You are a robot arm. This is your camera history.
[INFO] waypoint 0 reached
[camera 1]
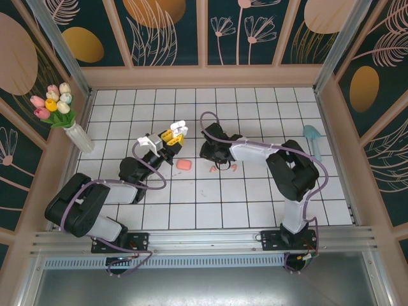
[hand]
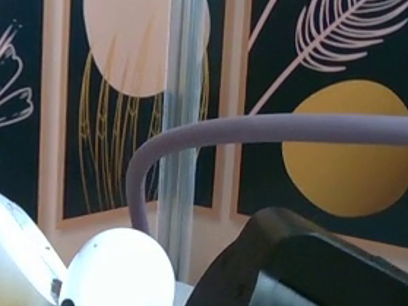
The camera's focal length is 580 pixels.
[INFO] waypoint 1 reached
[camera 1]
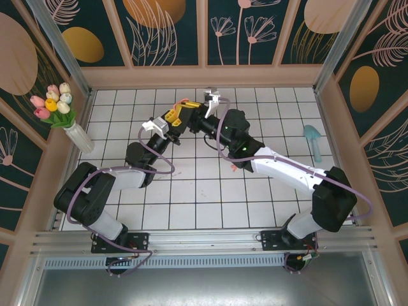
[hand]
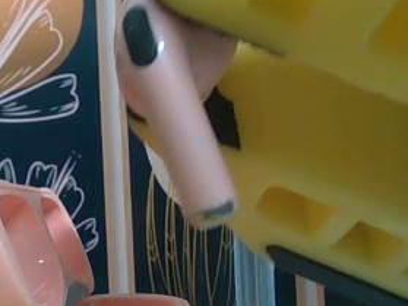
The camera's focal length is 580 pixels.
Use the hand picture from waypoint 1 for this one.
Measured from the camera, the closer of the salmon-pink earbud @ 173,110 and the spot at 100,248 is the salmon-pink earbud @ 173,110.
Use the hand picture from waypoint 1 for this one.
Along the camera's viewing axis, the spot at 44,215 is 91 mm out.
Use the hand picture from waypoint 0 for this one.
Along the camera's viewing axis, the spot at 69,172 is 743 mm out.
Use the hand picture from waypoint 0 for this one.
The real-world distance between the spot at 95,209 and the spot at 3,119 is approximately 210 mm.
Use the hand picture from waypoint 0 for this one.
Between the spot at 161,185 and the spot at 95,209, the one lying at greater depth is the spot at 161,185.
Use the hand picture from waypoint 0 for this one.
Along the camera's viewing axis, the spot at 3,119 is 643 mm out.
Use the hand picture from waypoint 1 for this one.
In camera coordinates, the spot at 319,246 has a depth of 93 mm.
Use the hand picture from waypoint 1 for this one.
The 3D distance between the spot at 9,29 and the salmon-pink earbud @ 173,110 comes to 569 mm.
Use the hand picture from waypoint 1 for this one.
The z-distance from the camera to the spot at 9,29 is 579 mm.
